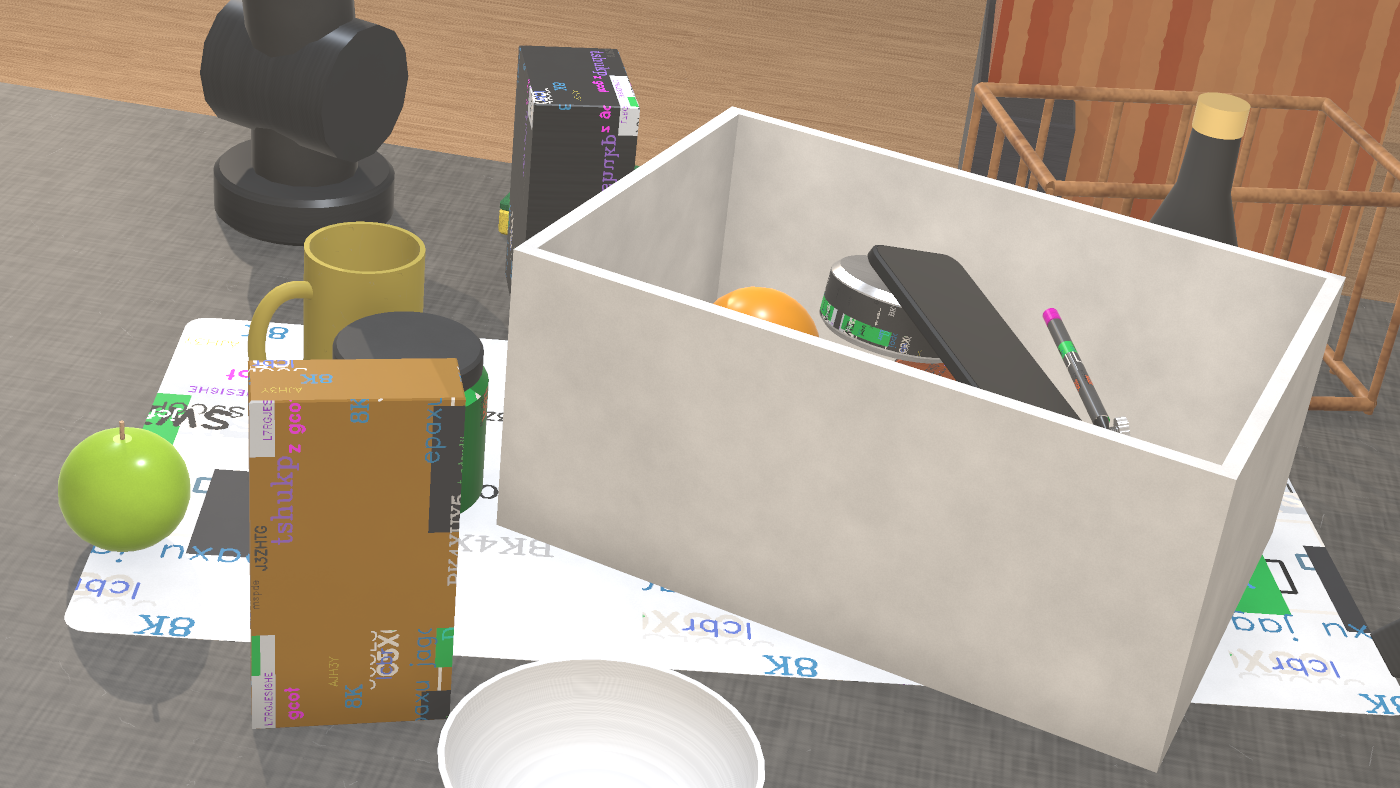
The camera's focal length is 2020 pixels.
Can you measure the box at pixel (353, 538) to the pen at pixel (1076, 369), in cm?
It's about 40.3 centimetres.
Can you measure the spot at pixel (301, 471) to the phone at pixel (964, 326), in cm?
It's about 37.4 centimetres.
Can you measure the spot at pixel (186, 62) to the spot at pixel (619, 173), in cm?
It's about 244.6 centimetres.
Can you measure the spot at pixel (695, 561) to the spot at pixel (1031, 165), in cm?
It's about 36.0 centimetres.
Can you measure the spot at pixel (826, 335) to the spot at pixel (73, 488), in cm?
It's about 47.6 centimetres.
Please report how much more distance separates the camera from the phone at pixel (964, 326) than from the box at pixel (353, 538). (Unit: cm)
I'd say 16.4 centimetres.
